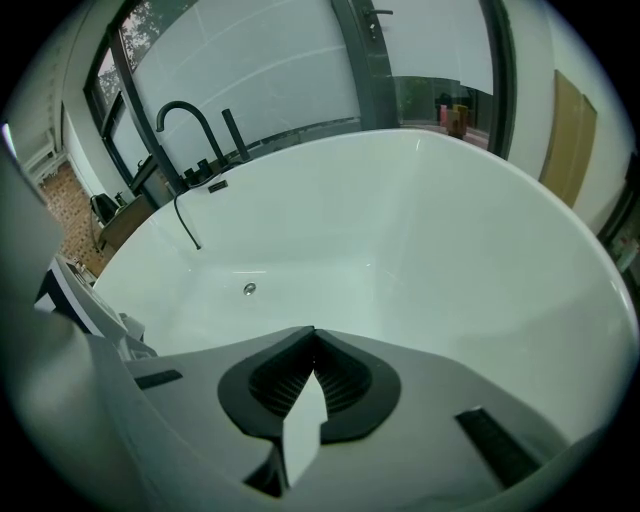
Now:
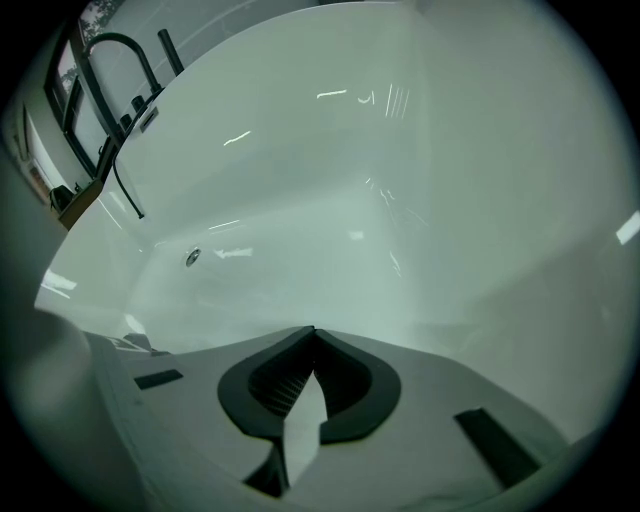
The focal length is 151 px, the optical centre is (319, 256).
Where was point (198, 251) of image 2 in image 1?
[253, 285]
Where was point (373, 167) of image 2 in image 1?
[380, 252]
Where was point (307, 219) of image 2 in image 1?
[336, 279]
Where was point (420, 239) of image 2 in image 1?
[397, 306]
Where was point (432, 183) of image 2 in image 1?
[407, 280]
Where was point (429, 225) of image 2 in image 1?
[402, 300]
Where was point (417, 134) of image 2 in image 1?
[406, 247]
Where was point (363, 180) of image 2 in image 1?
[373, 258]
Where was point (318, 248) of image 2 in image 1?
[342, 300]
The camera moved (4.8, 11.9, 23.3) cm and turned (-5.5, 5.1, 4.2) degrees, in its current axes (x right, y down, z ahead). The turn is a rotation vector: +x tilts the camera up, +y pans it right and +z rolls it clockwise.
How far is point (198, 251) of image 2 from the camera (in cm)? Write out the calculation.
In image 1: (253, 285)
Lens distortion: too large to triangulate
Depth ≈ 41.5 cm
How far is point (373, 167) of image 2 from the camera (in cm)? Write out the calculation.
In image 1: (380, 252)
Lens distortion: too large to triangulate
Depth ≈ 29.7 cm
